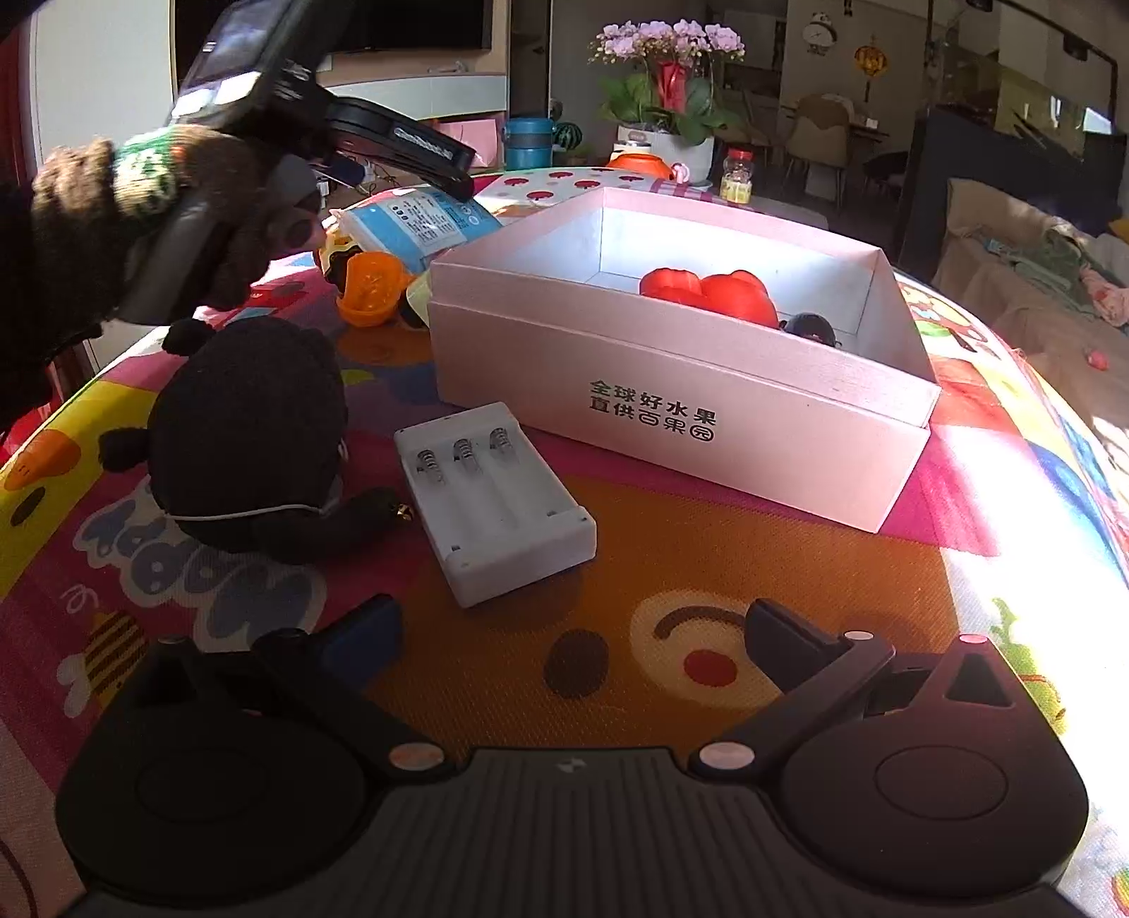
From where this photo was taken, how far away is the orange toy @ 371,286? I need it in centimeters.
28.3 centimeters
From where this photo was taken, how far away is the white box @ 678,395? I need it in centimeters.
18.3 centimeters
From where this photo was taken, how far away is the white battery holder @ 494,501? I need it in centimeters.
17.1 centimeters
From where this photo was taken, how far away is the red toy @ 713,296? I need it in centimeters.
23.7 centimeters
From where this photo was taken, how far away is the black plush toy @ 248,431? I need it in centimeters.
14.1 centimeters
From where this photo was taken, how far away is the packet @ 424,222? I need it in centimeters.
31.9 centimeters
